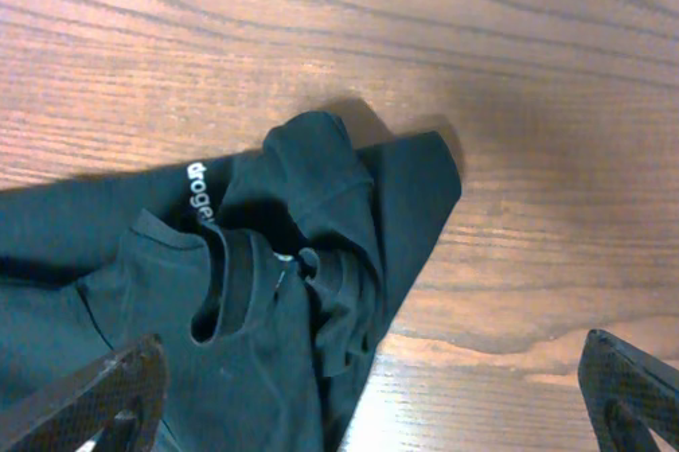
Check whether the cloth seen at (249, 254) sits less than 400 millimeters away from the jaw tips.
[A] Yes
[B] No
[A] Yes
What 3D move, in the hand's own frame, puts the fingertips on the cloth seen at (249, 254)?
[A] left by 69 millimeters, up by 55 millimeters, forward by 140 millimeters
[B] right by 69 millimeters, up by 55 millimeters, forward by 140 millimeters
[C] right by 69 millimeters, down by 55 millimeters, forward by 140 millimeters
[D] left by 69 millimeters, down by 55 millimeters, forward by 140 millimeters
[D] left by 69 millimeters, down by 55 millimeters, forward by 140 millimeters
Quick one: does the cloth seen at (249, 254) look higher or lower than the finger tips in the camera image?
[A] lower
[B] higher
[B] higher
